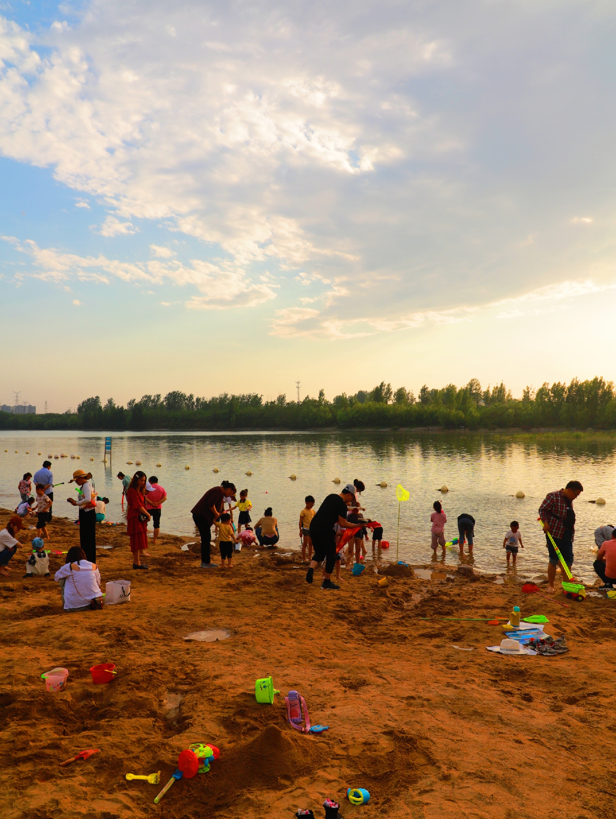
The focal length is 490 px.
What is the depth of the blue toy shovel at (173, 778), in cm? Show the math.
Opposite edges: (180, 770), (155, 803)
Physical span ≈ 32.7 cm
Span in the image = sqrt((180 - 155)^2 + (803 - 770)^2) = 41 px
Distance = focal length * physical span / span in the image = 490 * 32.7 / 41 = 390.8 cm
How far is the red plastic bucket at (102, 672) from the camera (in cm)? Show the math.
Opposite edges: (91, 673), (115, 673)
Physical span ≈ 27.6 cm
Span in the image = 115 - 91 = 24 px
Distance = focal length * physical span / span in the image = 490 * 27.6 / 24 = 563.5 cm
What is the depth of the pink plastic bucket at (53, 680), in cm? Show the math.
Opposite edges: (41, 676), (67, 676)
Physical span ≈ 29.2 cm
Span in the image = 67 - 41 = 26 px
Distance = focal length * physical span / span in the image = 490 * 29.2 / 26 = 550.3 cm
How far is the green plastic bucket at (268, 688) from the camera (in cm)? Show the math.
Opposite edges: (270, 676), (270, 704)
Physical span ≈ 29.3 cm
Span in the image = 704 - 676 = 28 px
Distance = focal length * physical span / span in the image = 490 * 29.3 / 28 = 512.8 cm
